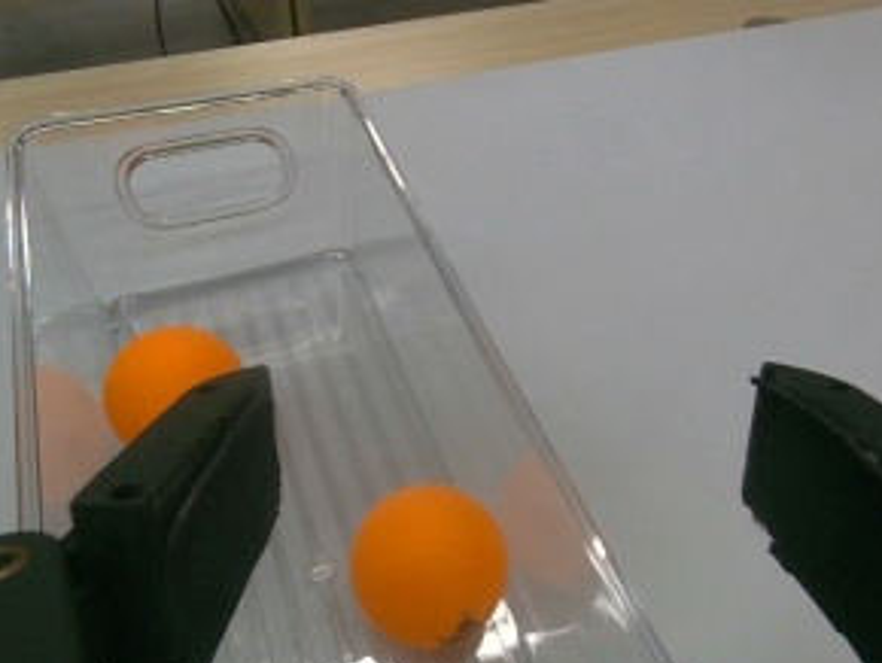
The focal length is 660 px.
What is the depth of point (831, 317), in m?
0.263
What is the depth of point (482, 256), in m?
0.269
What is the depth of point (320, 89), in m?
0.207
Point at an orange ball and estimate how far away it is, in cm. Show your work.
Pixel: (427, 558)
Endpoints: (358, 600), (500, 529)
Apparent span = √((500 - 358)² + (600 - 529)²) = 159 px
Real span ≈ 3.9 cm
Distance from the camera = focal length × real span / apparent span = 660 × 3.9 / 159 = 16.2 cm
